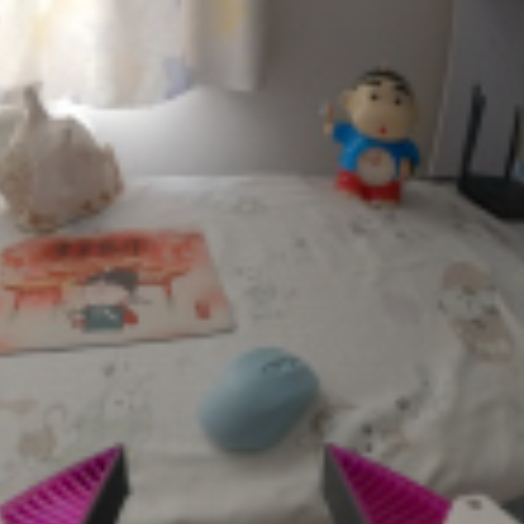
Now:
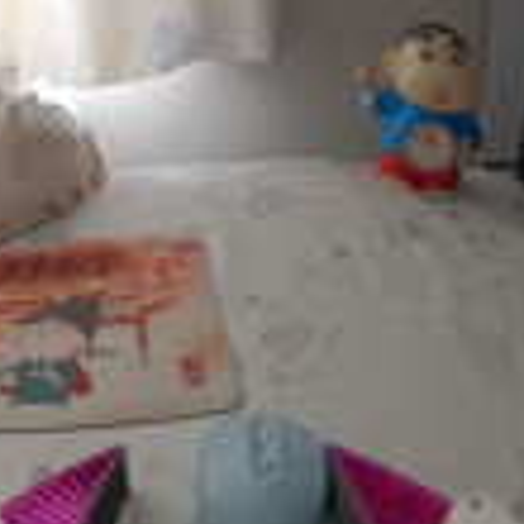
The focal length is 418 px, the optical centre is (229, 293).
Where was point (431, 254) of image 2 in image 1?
[367, 246]
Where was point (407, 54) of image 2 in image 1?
[360, 95]
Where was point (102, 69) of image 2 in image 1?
[117, 93]
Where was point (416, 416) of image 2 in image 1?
[344, 340]
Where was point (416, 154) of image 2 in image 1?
[365, 172]
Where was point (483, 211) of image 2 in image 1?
[418, 216]
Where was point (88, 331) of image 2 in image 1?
[130, 288]
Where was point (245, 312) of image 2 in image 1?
[234, 278]
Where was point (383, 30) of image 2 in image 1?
[350, 65]
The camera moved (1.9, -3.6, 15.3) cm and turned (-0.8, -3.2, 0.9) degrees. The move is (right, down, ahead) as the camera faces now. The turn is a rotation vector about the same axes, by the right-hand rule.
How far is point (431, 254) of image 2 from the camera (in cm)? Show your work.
Same point in image 1: (367, 246)
Lens distortion: too large to triangulate
Estimated depth ≈ 35.8 cm
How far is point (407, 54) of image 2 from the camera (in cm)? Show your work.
Same point in image 1: (360, 95)
Lens distortion: too large to triangulate
Estimated depth ≈ 38.7 cm
